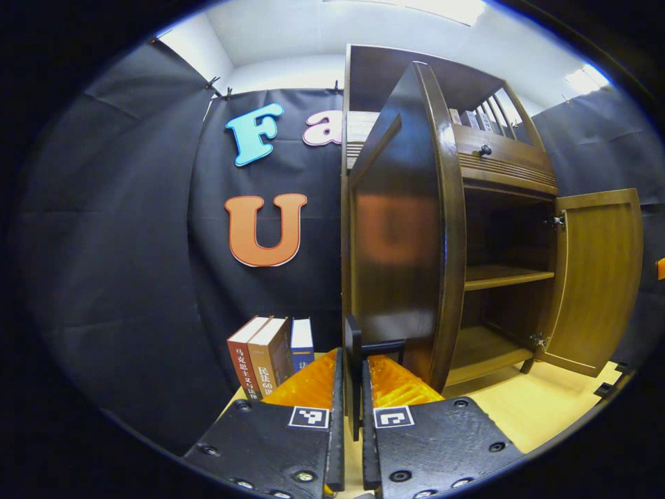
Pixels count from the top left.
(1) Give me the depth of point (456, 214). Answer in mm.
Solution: 111 mm.
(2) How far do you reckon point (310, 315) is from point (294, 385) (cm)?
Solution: 72.5 cm.
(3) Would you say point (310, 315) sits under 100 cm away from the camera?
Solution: Yes.
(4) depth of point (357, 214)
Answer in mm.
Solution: 310 mm.
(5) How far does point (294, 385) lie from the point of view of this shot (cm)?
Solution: 9.0 cm.
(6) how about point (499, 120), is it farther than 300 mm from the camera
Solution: Yes.
